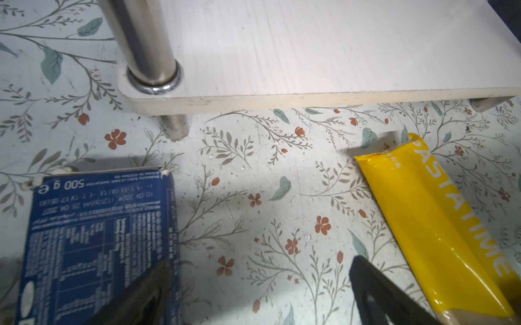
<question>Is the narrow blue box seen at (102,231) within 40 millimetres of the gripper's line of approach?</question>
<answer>Nope.</answer>
